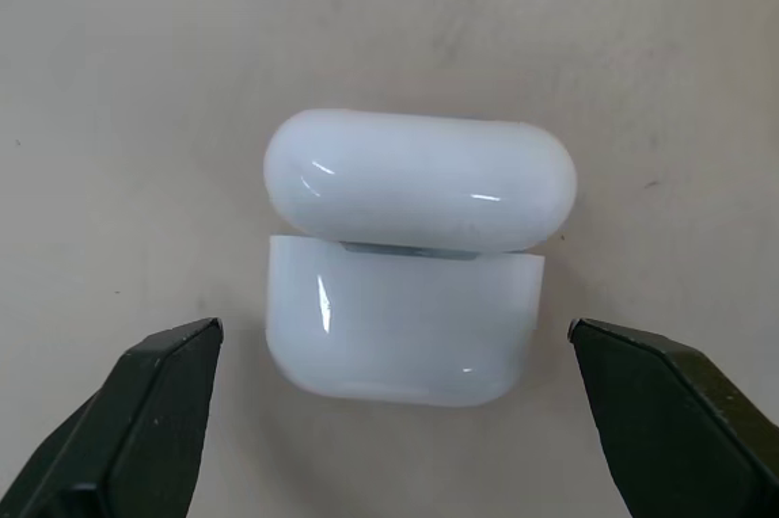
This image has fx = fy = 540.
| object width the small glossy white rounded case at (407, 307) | 4.9 cm. |
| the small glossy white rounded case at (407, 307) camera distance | 9.4 cm. |
